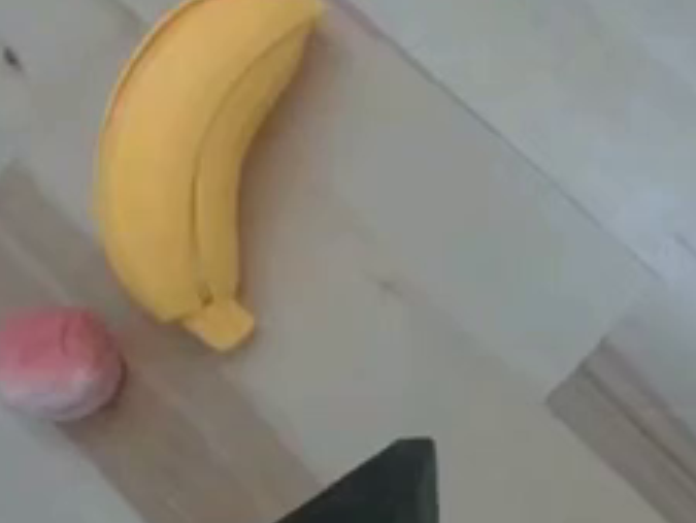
the spot at pixel (x=7, y=382) camera depth - 10.2 inches
the spot at pixel (x=122, y=60) range from camera - 11.9 inches
the spot at pixel (x=620, y=394) camera distance - 9.5 inches
depth at the spot at pixel (x=561, y=184) - 10.2 inches
range the spot at pixel (x=675, y=78) to the spot at pixel (x=273, y=233) - 4.5 inches
point-to-point distance the spot at pixel (x=620, y=394)–the spot at pixel (x=7, y=382) - 5.8 inches
